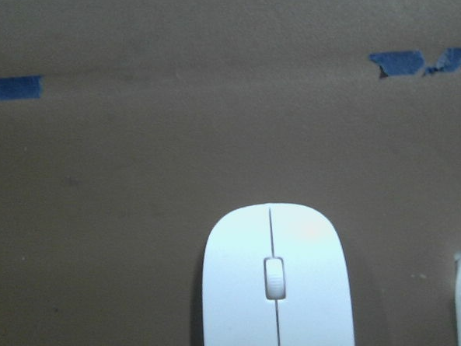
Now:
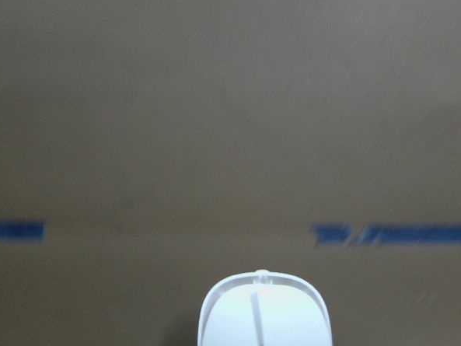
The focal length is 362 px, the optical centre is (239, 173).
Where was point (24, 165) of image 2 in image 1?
[11, 8]
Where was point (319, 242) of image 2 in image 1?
[383, 72]
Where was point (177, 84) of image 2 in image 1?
out of view
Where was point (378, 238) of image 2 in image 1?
out of view
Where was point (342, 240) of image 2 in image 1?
[414, 69]
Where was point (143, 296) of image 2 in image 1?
[164, 158]
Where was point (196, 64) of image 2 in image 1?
out of view
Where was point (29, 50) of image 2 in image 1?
out of view
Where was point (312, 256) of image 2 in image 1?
[374, 94]
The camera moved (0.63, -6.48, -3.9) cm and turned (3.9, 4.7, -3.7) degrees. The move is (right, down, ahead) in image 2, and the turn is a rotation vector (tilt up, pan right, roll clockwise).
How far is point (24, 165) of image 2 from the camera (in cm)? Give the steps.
Same point in image 1: (11, 8)
Lens distortion: small
With the camera's turn undone = (11, 8) rotated by (-3.9, -4.7, 3.7) degrees = (-14, 13)
Parallax in y = 13 - 165 = -152 px
Pixels from centre = 13 - 173 = -160 px
Depth = (focal length * move down - pixels from centre * move ahead) / parallax = (362 * (-6.48) - (-160) * (-3.9)) / (-152) = (-2345.76 - 624) / (-152) = -2969.76 / (-152) = 19.5 cm
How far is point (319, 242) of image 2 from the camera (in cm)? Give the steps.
Same point in image 1: (383, 72)
Lens distortion: small
With the camera's turn undone = (383, 72) rotated by (-3.9, -4.7, 3.7) degrees = (353, 109)
Parallax in y = 109 - 242 = -133 px
Pixels from centre = 109 - 173 = -64 px
Depth = (focal length * move down - pixels from centre * move ahead) / parallax = (362 * (-6.48) - (-64) * (-3.9)) / (-133) = (-2345.76 - 249.6) / (-133) = -2595.36 / (-133) = 19.5 cm
